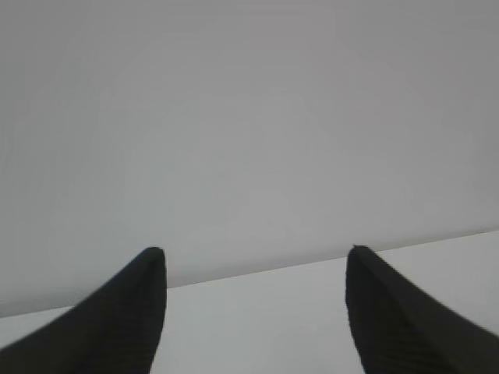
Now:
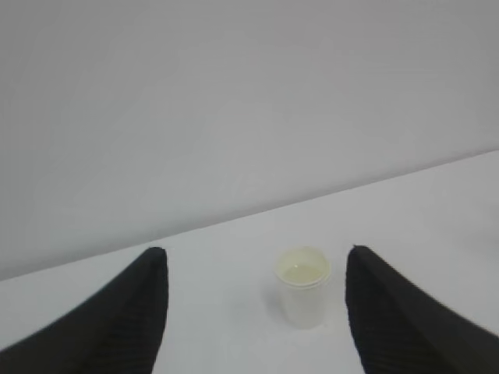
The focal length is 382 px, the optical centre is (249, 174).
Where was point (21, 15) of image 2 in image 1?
out of view
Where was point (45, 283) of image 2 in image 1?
out of view
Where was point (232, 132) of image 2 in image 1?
[154, 172]
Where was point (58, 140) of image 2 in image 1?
out of view
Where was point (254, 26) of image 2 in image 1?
[204, 26]
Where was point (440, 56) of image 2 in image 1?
[435, 116]
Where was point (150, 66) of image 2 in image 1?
[29, 53]
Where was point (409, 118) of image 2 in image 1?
[388, 186]
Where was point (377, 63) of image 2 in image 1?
[361, 111]
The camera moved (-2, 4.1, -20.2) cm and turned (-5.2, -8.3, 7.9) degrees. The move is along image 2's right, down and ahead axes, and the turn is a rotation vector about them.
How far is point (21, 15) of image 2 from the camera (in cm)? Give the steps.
In image 1: out of view, so can't triangulate
Estimated depth ≈ 51.6 cm
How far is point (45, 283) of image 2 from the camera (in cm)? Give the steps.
In image 1: out of view, so can't triangulate
Estimated depth ≈ 65.0 cm
